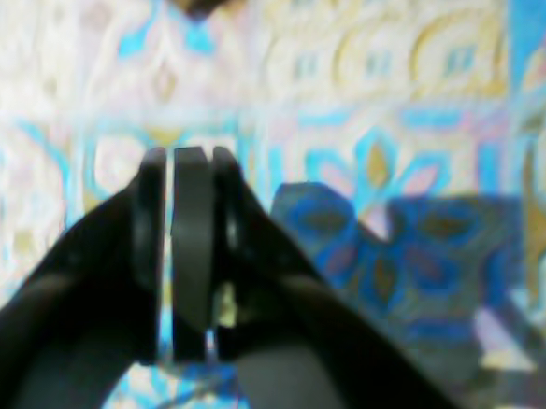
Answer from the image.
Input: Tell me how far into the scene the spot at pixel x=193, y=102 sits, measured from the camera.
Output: approx. 21.8 cm
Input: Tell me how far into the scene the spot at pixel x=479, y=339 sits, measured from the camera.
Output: approx. 20.5 cm
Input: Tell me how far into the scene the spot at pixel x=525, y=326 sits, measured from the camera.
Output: approx. 20.2 cm
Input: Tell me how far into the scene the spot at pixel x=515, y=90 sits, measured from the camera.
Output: approx. 19.9 cm
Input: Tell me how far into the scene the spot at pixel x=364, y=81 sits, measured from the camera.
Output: approx. 20.7 cm
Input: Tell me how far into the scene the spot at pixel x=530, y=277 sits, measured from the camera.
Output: approx. 20.2 cm
